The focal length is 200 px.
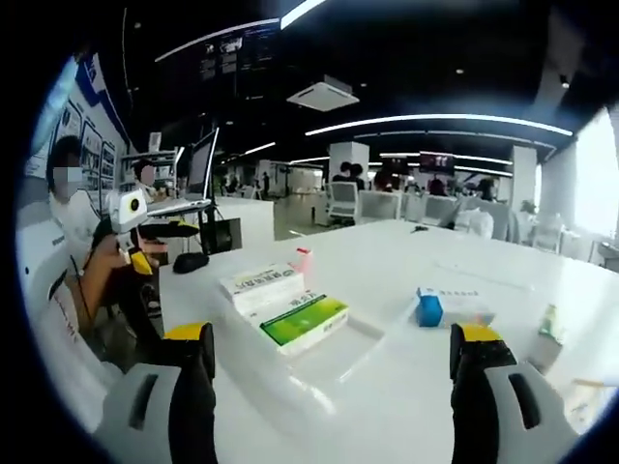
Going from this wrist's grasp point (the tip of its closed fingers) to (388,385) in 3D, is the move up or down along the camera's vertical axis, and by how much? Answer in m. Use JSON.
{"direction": "down", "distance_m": 0.100}

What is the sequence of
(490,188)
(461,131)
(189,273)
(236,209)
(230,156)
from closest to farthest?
(189,273) < (236,209) < (490,188) < (461,131) < (230,156)

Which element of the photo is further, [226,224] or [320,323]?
[226,224]

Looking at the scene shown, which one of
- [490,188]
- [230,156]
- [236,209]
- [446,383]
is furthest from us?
[230,156]

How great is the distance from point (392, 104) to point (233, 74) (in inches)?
143.34

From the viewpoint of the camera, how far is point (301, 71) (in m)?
2.284

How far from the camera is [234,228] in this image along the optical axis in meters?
1.958

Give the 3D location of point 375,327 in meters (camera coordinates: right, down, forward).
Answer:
(0.063, 0.130, 0.267)

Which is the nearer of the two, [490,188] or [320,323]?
[320,323]

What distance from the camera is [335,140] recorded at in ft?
17.238

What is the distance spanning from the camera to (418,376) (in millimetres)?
172

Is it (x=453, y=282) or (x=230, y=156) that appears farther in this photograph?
(x=230, y=156)

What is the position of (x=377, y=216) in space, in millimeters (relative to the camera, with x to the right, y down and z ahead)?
(483, -206, 2114)

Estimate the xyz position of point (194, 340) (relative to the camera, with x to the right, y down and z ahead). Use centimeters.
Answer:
(-6.3, 4.9, 7.0)

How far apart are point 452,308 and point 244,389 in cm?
28.5

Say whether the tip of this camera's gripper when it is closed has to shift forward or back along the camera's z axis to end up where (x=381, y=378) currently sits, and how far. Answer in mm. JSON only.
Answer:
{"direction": "forward", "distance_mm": 49}

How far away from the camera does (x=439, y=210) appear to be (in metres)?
2.259

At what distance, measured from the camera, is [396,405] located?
13.9 centimetres

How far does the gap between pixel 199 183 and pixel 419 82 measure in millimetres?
3318

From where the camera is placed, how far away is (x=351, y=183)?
2.778m

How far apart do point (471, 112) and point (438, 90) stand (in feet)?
3.334

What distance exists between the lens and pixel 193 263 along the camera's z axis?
1.313ft

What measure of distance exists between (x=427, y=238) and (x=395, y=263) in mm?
365

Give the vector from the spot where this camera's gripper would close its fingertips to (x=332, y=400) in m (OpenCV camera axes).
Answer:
(-0.011, 0.102, 0.021)

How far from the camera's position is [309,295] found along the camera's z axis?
0.285 metres

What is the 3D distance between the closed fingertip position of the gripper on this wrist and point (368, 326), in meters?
0.165

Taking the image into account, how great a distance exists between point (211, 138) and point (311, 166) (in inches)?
202.11
